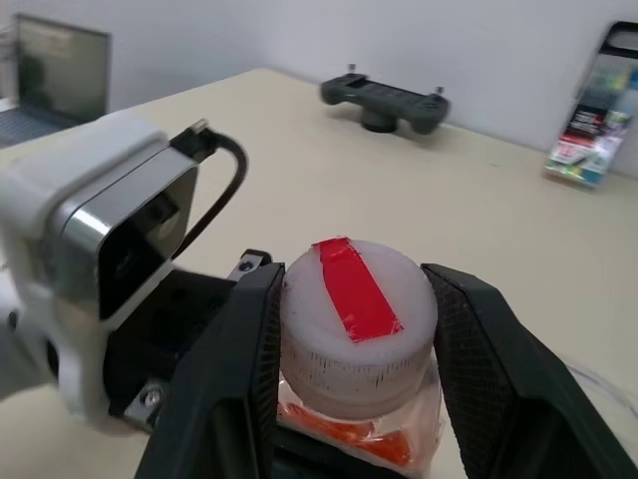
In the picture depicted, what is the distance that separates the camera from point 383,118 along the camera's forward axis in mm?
621

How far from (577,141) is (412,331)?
0.563 m

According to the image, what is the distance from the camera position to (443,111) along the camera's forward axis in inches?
22.87

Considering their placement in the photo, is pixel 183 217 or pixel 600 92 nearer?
pixel 183 217

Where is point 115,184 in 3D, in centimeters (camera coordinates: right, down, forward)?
(-5.3, -1.5, 10.4)

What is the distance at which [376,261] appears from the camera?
0.097 metres

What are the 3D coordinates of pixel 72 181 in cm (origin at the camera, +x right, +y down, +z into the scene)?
(-6.1, -1.5, 9.7)

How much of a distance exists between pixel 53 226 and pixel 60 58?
1048 mm

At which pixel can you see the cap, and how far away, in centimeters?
(358,310), 8.6 centimeters

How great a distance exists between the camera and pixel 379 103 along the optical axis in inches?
23.94

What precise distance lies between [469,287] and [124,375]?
0.111 m

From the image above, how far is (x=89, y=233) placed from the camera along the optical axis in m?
0.095

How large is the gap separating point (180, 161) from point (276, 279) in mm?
55

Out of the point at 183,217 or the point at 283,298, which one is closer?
the point at 283,298

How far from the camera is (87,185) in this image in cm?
10.0

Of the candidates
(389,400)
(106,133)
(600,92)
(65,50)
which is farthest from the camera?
(65,50)

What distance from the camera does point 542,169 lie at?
1.873 feet

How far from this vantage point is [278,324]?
0.275 feet
